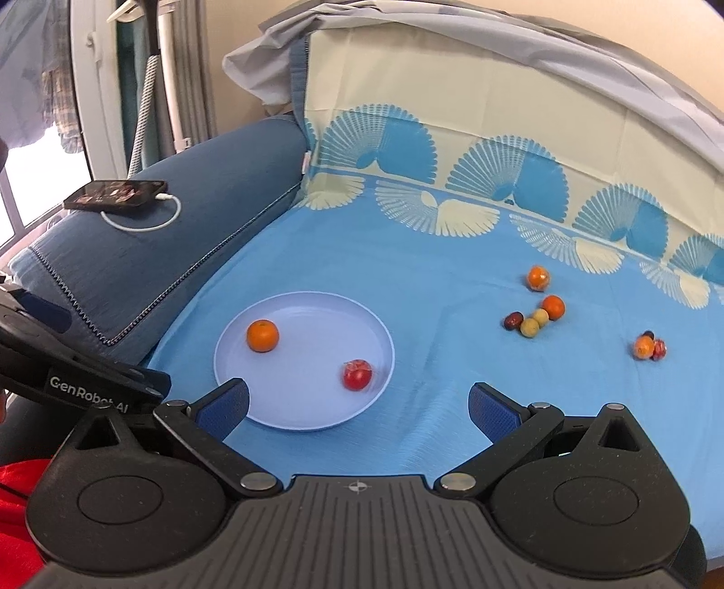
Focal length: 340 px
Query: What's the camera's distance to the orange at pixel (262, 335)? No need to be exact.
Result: around 15 inches
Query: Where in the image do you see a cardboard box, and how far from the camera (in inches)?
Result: I don't see any cardboard box in this image.
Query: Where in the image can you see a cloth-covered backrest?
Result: (475, 104)
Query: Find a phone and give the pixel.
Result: (115, 194)
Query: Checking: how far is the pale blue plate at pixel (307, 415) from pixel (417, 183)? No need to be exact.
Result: around 22 inches
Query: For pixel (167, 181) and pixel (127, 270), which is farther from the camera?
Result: pixel (167, 181)
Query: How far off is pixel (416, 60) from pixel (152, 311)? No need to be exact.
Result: around 26 inches
